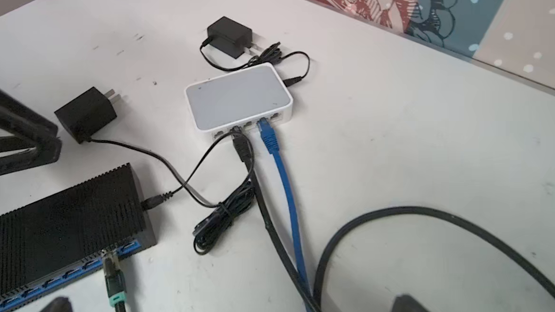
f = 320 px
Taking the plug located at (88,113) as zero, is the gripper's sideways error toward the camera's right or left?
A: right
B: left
A

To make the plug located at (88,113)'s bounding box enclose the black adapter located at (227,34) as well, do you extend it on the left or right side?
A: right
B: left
A

